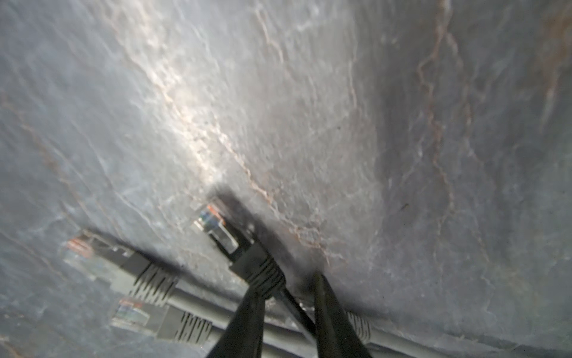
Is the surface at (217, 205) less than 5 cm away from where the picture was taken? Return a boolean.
False
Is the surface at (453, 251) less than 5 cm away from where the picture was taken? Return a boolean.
False
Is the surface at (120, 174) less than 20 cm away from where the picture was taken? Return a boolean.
True
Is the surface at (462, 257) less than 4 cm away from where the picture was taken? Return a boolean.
False
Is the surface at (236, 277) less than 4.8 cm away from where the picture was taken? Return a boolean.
False
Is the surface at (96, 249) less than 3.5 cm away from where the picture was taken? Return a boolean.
False
